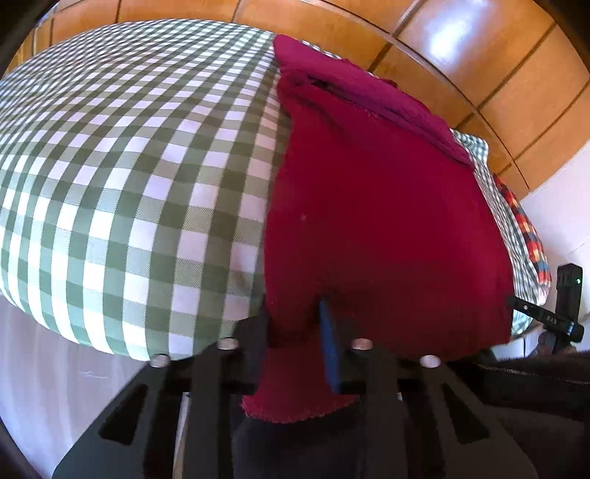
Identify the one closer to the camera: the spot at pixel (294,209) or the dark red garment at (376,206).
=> The spot at pixel (294,209) is the nearer one.
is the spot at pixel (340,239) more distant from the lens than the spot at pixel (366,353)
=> Yep
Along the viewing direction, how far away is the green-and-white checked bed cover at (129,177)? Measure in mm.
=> I'd say 115 millimeters.
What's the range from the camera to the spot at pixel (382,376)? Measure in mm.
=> 59 millimeters.
